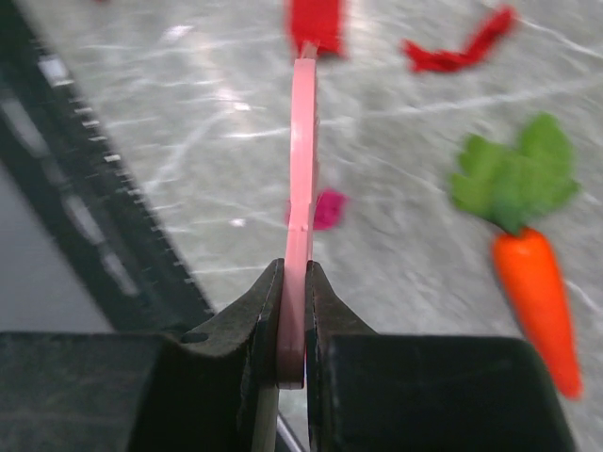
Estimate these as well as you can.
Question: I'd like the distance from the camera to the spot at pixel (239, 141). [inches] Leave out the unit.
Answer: 13.4

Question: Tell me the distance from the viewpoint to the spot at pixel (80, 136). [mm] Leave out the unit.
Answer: 359

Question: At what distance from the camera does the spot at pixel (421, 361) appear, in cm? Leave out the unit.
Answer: 3.1

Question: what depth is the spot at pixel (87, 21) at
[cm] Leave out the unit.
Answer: 33.5

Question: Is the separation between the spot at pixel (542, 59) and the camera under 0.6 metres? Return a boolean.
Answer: true

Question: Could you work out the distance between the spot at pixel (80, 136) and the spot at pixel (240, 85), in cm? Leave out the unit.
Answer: 17.0

